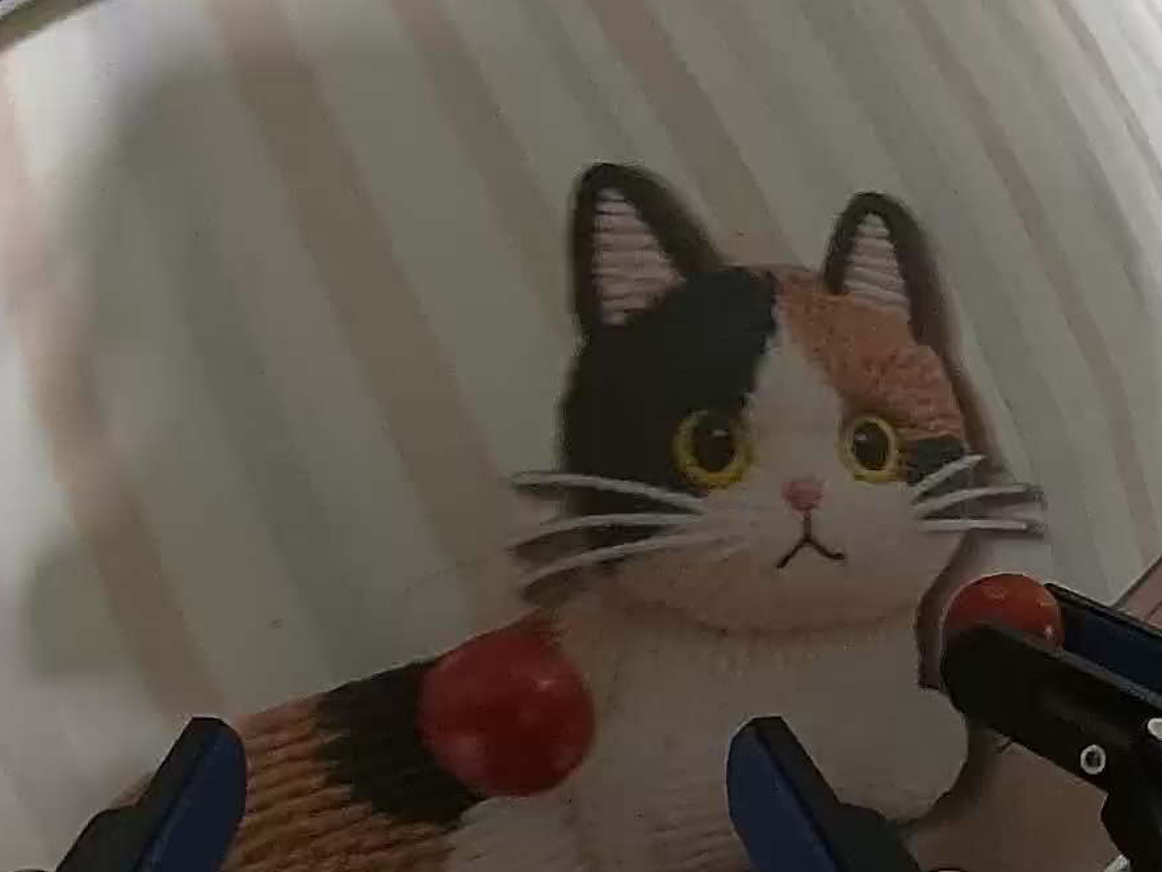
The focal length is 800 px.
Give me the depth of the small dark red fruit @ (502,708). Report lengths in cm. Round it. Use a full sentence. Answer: The distance between the lens and the small dark red fruit @ (502,708) is 13 cm.
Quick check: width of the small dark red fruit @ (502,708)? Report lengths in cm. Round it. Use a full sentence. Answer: For the small dark red fruit @ (502,708), the width is 3 cm.
